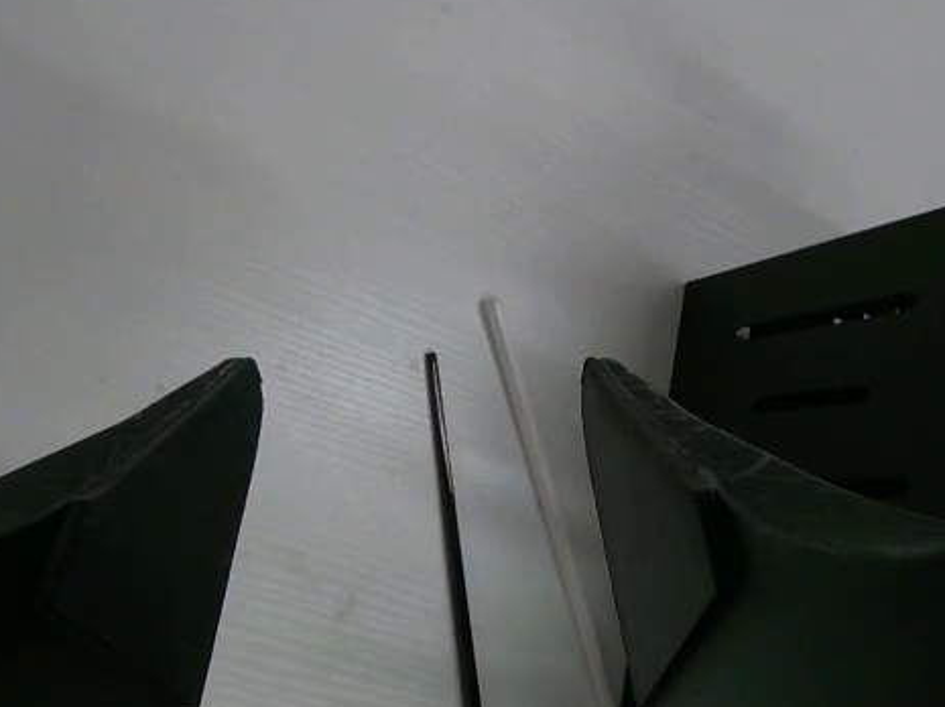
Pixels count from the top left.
1. To bring the black caddy and the gripper together by moving only the gripper, which way should it go in the camera view: left or right?
(a) left
(b) right
b
2. If you read the photo like a line of English text, does the black caddy come before or after the middle?
(a) before
(b) after
b
